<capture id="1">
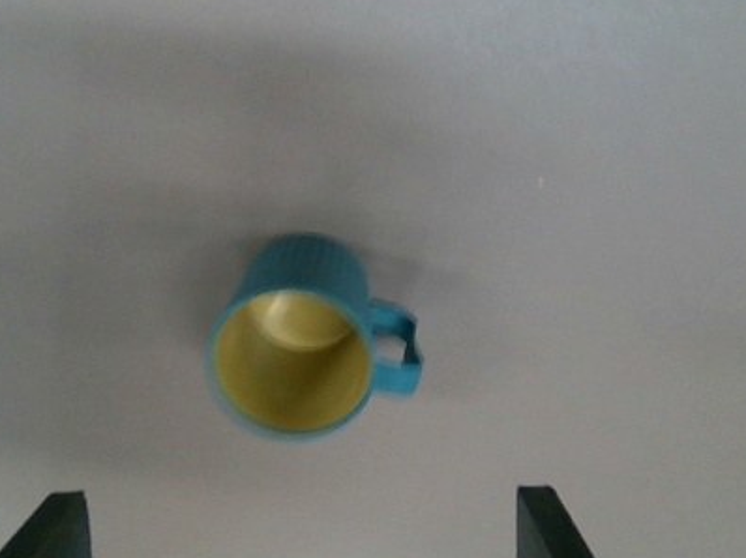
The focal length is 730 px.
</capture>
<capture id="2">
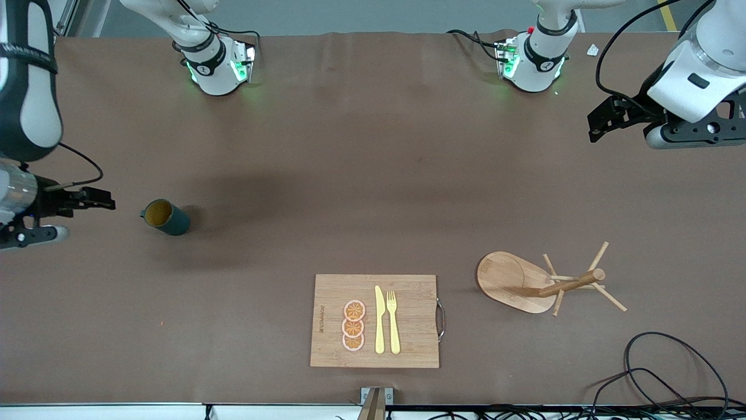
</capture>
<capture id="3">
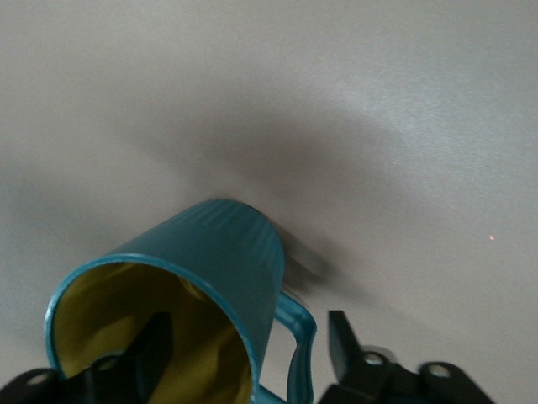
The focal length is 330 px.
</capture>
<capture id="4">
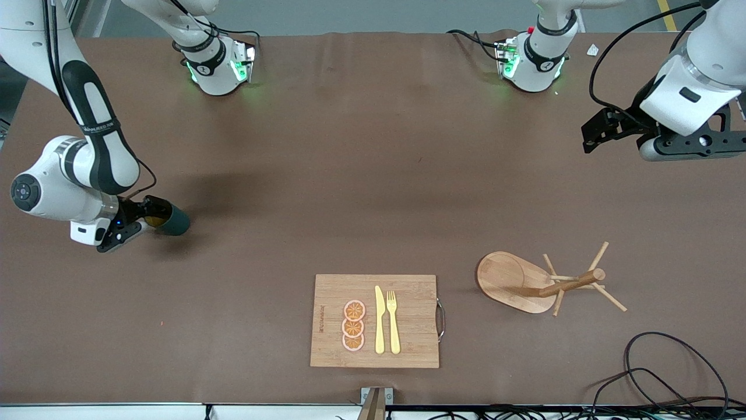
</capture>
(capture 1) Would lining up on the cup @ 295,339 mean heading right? Nope
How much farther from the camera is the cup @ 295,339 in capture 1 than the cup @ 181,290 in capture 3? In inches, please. 9.8 inches
